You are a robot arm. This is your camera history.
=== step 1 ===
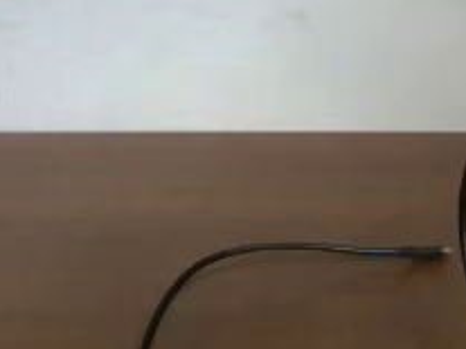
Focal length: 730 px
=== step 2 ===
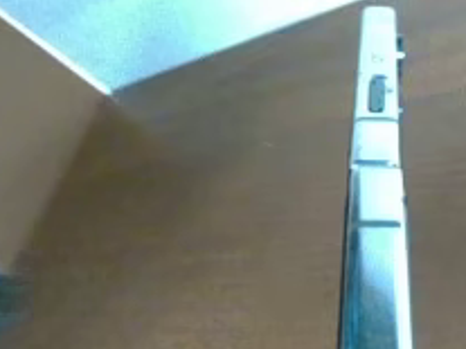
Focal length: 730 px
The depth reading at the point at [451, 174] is 18.3 in.
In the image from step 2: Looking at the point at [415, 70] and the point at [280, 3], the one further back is the point at [280, 3].
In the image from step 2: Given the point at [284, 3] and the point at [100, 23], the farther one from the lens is the point at [100, 23].
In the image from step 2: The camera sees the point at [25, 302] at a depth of 31.8 in.
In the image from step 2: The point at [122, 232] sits 29.5 in from the camera.
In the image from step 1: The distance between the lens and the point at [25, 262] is 19.5 in.
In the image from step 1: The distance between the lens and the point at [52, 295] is 17.9 in.
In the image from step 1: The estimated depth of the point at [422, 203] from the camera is 19.9 in.
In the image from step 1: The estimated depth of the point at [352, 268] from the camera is 17.4 in.
